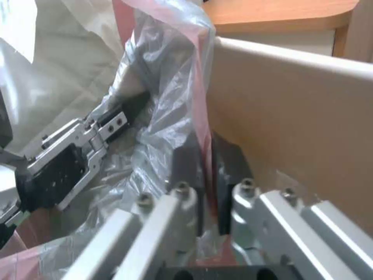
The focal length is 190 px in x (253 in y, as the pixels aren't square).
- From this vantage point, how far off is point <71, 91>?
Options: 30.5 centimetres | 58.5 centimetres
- 30.5 centimetres
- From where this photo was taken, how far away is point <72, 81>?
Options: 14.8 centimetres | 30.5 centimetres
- 30.5 centimetres
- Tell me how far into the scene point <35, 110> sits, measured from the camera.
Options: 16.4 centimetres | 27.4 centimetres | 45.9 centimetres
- 27.4 centimetres
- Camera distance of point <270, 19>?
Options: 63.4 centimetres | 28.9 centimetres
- 28.9 centimetres
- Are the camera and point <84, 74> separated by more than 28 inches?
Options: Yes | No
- No
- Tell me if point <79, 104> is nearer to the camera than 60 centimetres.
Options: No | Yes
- Yes
